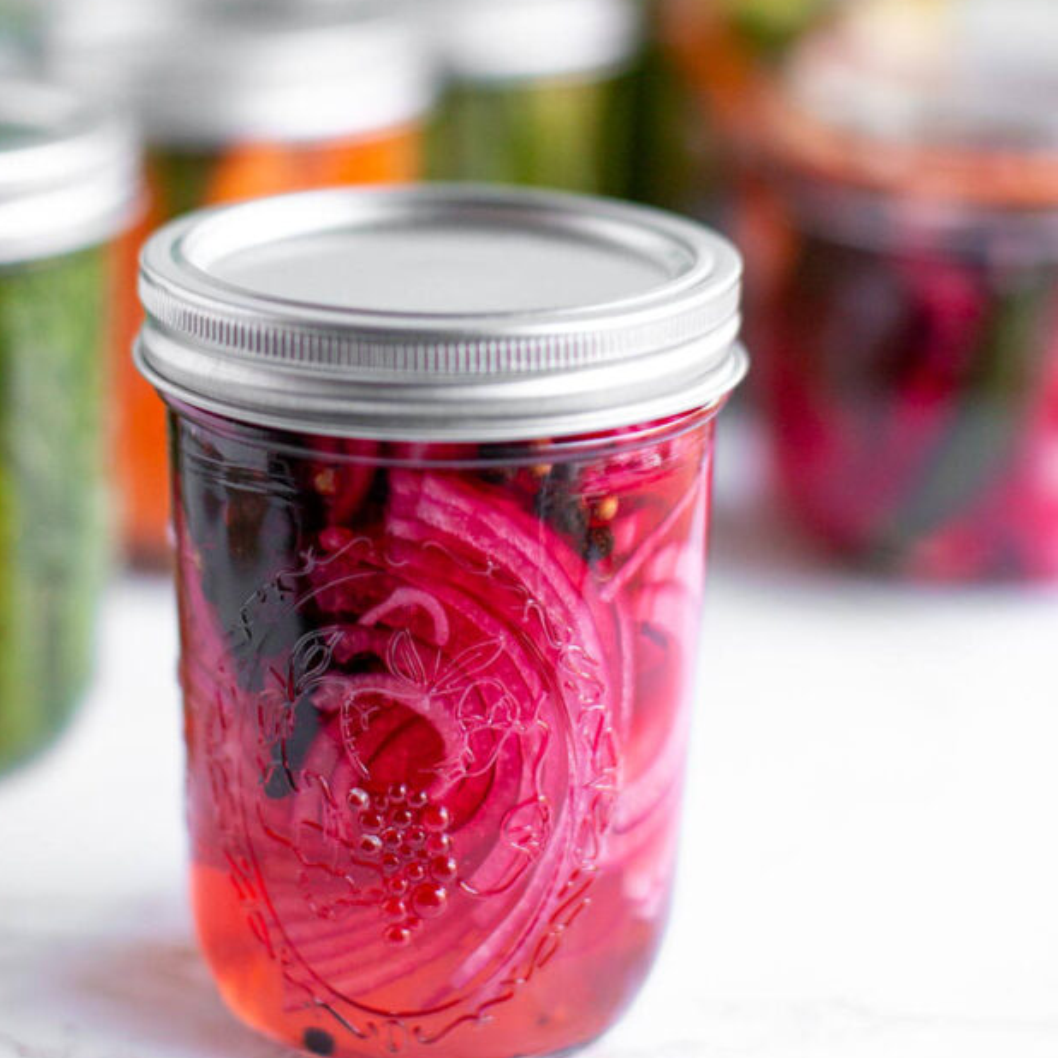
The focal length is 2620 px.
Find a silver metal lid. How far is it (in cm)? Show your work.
Location: (442, 315)
Opposite edges: (144, 305), (735, 315)
Size in pixels = sqrt((735 - 144)^2 + (315 - 305)^2) = 591 px
Real size: about 8.9 cm
Depth = focal length * real size / size in pixels = 2620 * 8.9 / 591 = 39.5 cm
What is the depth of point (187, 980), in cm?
45.2
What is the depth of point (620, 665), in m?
0.400
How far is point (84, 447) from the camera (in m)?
0.523
